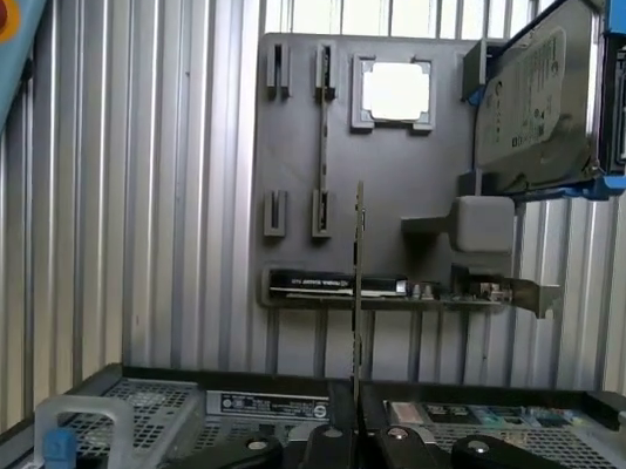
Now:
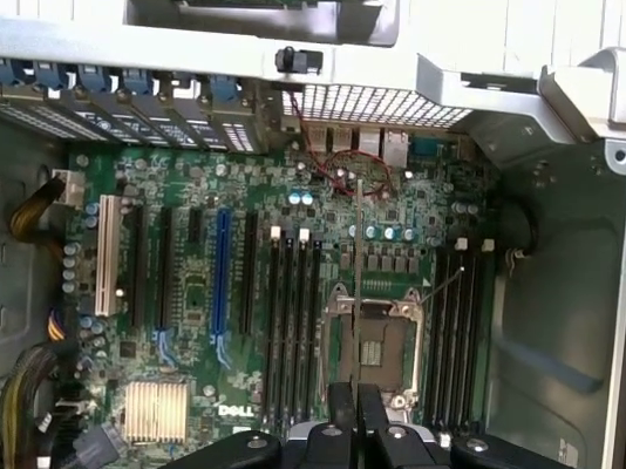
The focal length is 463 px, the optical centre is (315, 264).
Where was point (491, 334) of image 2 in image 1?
out of view
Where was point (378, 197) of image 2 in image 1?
hidden
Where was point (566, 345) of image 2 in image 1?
out of view
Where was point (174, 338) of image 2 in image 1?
out of view
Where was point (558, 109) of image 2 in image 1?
out of view
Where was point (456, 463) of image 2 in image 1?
on the gripper
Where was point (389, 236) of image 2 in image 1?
out of view
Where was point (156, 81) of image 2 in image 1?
out of view
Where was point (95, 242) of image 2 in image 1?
out of view
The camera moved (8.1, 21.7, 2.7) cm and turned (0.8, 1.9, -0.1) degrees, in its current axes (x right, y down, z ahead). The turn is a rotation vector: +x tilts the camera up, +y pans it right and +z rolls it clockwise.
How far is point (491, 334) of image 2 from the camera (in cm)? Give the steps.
Match in image 1: out of view, so can't triangulate
Depth by eye ≈ 35.6 cm
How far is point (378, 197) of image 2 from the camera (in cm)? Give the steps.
Match in image 1: hidden, so can't triangulate
Depth by eye ≈ 34.4 cm
